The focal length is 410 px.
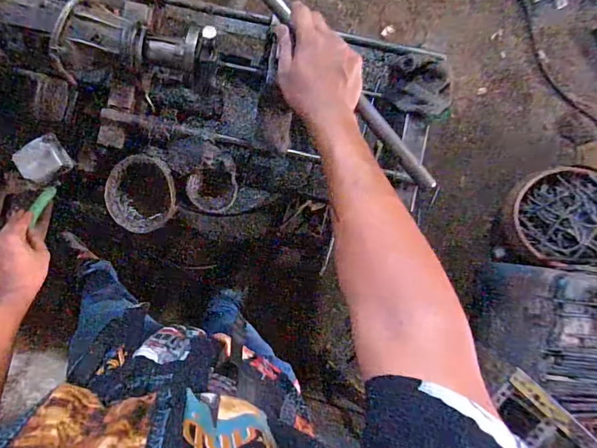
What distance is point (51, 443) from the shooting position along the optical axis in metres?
0.27

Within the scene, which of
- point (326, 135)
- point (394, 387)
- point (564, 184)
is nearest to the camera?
point (394, 387)

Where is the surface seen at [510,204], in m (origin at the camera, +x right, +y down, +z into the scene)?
(0.651, -0.067, 1.425)

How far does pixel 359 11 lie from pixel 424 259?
4.352ft

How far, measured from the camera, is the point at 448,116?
1501 mm

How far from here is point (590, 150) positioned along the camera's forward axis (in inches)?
59.88

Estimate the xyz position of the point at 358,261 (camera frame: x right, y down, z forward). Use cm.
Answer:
(4.7, 3.0, 35.9)

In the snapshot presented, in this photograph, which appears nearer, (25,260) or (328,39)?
(328,39)

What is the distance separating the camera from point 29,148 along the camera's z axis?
0.63m

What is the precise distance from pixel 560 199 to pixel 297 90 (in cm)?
120.2

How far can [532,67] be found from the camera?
1564 millimetres

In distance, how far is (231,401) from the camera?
0.38 meters

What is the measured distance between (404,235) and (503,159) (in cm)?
134.8

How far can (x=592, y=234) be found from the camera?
1.35 m

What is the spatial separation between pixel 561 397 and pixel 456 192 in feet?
2.18

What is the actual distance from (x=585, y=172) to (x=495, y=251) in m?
0.33

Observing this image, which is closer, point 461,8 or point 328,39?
point 328,39

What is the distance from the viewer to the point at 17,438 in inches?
10.57

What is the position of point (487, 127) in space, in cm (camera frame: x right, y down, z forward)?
(65.1, -34.9, 157.9)

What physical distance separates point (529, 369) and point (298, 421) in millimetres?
882

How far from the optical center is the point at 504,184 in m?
1.46

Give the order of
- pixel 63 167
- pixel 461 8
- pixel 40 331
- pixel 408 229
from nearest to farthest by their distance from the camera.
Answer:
1. pixel 408 229
2. pixel 63 167
3. pixel 40 331
4. pixel 461 8
